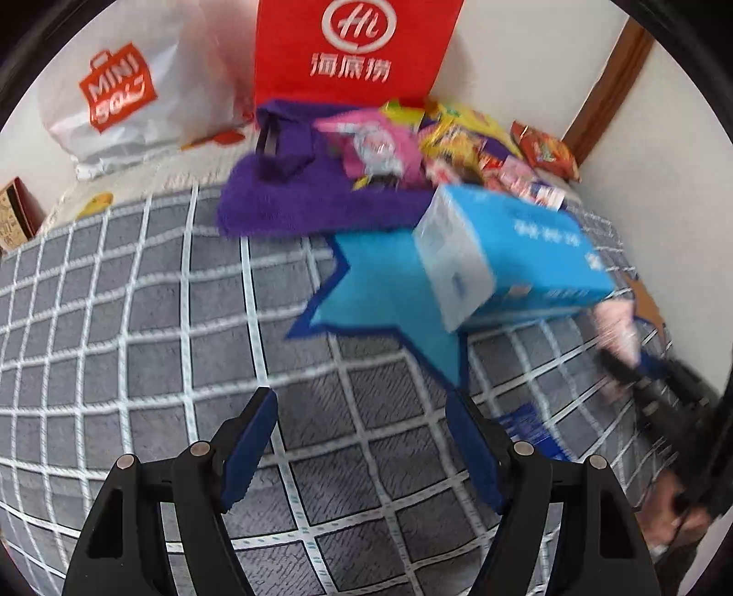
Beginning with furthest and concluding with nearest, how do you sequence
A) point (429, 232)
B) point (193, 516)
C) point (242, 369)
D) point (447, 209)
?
point (429, 232) → point (447, 209) → point (242, 369) → point (193, 516)

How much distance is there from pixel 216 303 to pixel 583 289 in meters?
0.24

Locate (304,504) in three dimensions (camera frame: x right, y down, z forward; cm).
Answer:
(-2.6, 8.6, 10.8)

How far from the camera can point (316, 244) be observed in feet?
0.61

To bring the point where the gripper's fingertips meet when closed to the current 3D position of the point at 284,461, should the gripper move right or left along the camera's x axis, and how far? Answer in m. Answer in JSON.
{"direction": "left", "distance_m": 0.036}

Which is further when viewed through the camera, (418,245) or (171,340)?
(418,245)

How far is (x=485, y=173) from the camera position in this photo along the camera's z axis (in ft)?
0.85

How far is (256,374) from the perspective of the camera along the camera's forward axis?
0.14 m

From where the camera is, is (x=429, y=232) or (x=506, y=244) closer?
(x=506, y=244)

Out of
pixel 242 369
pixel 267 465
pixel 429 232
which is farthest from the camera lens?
pixel 429 232

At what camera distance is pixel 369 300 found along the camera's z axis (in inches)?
6.87

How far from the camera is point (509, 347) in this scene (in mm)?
179

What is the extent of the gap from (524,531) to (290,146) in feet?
1.06

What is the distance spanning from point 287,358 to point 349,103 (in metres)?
0.32

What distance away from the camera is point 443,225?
0.558ft

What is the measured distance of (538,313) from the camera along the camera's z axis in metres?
0.18

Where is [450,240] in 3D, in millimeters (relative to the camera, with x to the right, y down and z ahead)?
(55, -49, 164)

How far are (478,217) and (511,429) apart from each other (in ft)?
0.41

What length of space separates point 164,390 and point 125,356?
37 mm

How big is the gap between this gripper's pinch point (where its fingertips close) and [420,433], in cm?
4.2

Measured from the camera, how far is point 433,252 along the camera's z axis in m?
0.18

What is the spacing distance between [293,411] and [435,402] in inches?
3.06

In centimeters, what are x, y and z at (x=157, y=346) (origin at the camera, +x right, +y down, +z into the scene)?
(-11.7, 1.6, 13.1)

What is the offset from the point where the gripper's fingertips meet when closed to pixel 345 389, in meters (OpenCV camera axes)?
(-0.008, 0.002, 0.013)

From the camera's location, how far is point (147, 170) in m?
0.21

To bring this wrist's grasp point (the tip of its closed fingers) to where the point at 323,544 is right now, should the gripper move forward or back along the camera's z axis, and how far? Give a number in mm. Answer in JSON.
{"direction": "back", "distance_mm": 34}
